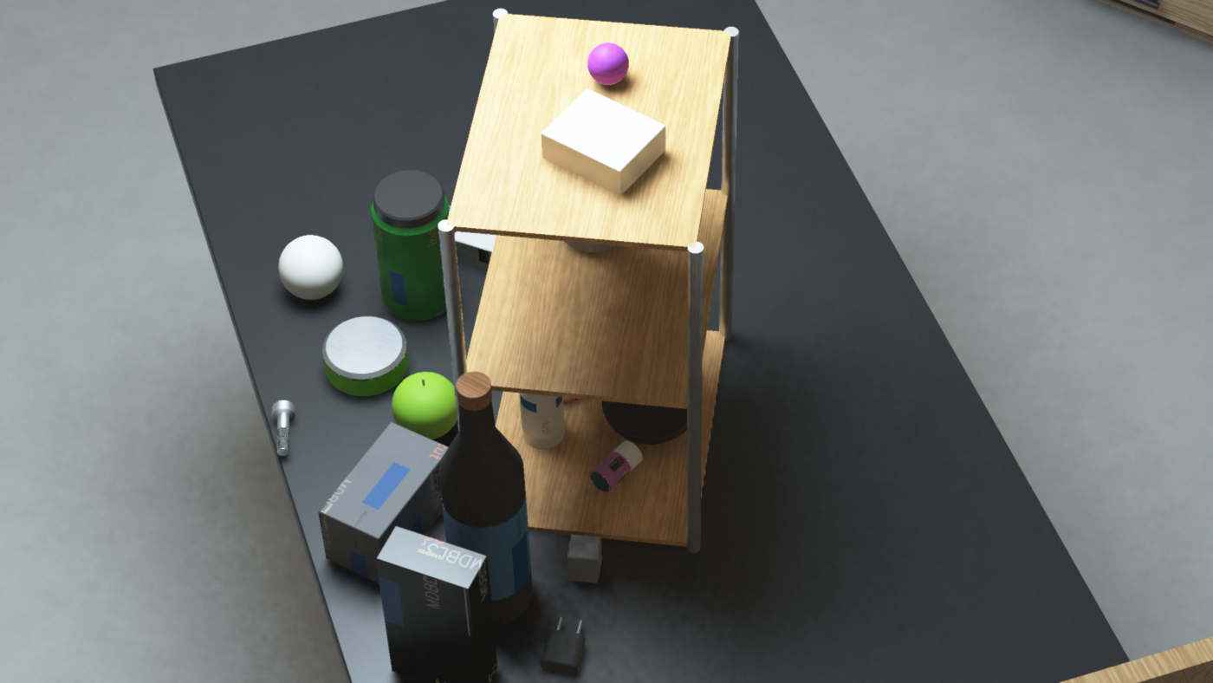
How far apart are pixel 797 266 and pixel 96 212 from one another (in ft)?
5.019

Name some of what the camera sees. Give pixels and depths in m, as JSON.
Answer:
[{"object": "battery", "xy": [616, 466], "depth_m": 2.517}, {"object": "ball", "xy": [607, 63], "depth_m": 2.289}]

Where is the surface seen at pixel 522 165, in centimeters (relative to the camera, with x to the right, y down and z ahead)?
(-7.2, -15.2, 225.1)

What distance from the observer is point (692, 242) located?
2.185 metres

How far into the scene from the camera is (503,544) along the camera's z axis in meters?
2.346

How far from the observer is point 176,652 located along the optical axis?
337.2cm

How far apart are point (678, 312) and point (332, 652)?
1.132 meters

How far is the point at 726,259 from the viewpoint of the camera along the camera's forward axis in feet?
8.446

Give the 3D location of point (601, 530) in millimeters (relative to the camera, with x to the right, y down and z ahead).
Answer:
(-5, 181, 2497)

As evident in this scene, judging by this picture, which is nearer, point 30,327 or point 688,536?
point 688,536

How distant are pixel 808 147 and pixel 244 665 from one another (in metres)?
1.061

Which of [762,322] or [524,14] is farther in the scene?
[524,14]

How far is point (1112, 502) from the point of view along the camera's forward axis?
11.495 ft

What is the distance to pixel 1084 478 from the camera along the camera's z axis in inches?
139.04

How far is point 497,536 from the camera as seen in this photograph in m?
2.334

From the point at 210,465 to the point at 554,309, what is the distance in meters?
1.284

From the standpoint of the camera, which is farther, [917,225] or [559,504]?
[917,225]

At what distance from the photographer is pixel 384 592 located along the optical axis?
90.82 inches
